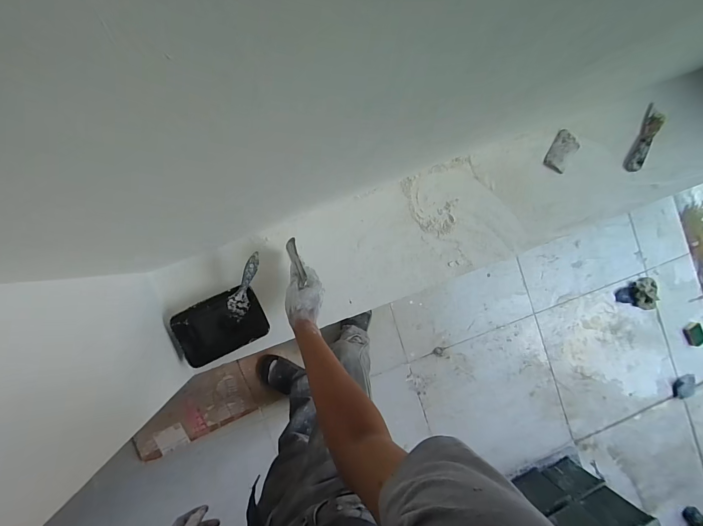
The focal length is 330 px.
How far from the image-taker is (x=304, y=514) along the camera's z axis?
1.554ft

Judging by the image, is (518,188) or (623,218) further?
(623,218)

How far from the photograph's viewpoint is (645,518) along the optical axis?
3.803 feet

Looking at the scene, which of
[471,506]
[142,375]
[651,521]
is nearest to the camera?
[471,506]

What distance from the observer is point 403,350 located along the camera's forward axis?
139.0 cm

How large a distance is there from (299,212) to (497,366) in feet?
3.867

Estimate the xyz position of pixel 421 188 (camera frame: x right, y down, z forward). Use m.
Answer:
(0.168, -0.177, 0.791)

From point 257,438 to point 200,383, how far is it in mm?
307

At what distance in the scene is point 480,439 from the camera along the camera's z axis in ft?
4.729

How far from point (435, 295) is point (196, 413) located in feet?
3.404

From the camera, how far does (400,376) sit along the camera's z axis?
55.04 inches

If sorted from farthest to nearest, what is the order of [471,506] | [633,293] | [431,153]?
[633,293]
[431,153]
[471,506]

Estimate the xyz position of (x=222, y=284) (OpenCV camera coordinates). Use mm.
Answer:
(-279, 47, 716)

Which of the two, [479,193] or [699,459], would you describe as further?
[699,459]

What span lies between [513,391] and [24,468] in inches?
62.99

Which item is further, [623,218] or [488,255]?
[623,218]

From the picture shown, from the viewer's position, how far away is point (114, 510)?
48.20 inches

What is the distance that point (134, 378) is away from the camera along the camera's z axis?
496 millimetres

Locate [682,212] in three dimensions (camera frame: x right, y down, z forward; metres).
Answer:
(1.678, -0.255, 1.682)

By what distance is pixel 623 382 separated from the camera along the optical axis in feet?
5.312

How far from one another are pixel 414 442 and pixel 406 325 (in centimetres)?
49.9

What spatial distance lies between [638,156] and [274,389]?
135.2 cm

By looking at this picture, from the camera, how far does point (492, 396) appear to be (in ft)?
4.752
